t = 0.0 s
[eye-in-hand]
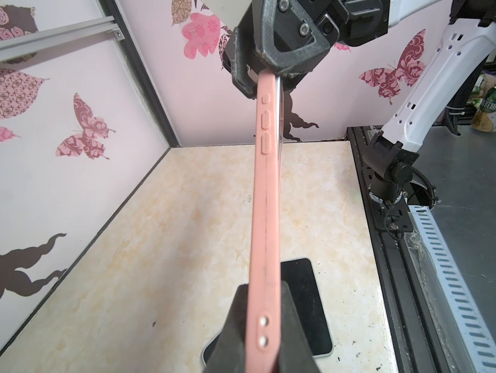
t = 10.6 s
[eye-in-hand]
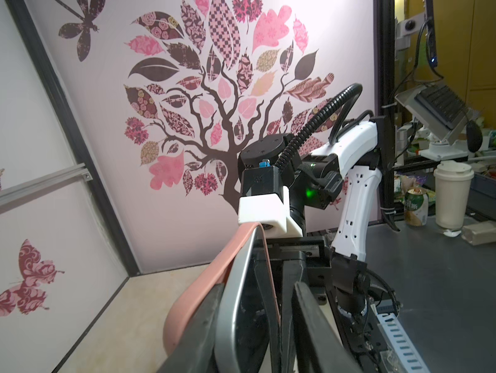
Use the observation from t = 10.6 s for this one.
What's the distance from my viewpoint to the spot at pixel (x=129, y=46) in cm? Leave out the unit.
64.8

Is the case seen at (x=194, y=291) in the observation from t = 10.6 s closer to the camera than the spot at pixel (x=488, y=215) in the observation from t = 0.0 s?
Yep.

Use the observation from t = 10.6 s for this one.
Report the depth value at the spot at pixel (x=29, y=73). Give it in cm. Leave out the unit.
64.7

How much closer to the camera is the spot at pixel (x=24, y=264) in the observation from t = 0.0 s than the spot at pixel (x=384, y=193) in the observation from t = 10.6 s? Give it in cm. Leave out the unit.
22.5

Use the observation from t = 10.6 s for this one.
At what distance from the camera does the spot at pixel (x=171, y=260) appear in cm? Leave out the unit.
89.9

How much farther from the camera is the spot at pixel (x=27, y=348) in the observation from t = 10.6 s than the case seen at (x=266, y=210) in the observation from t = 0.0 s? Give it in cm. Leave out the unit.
48.6

